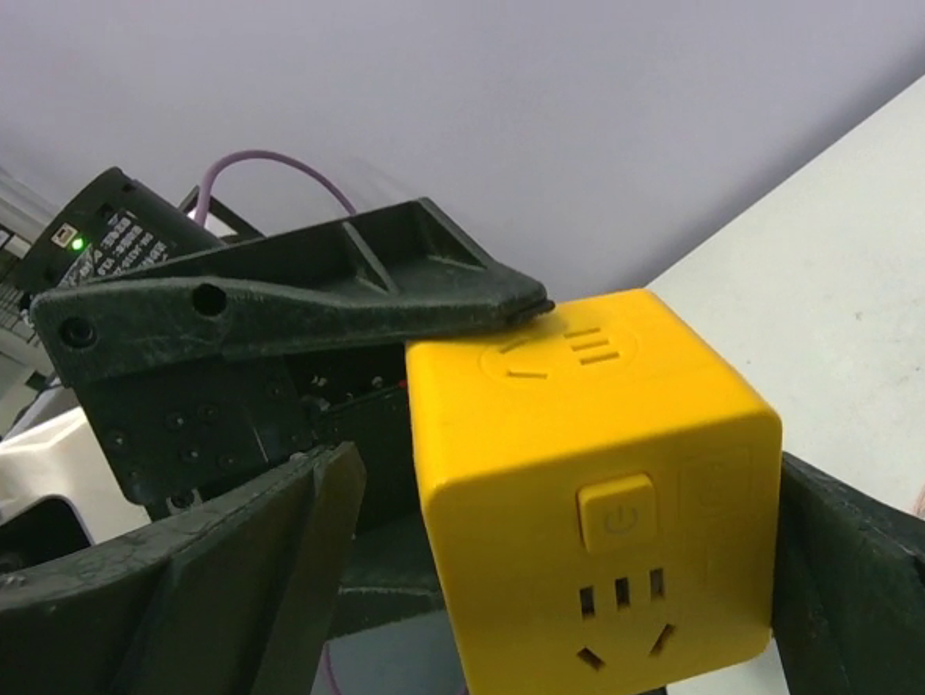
The straight-line distance between the gripper tips and the orange USB charger at column 599, row 435 is 1.9in.
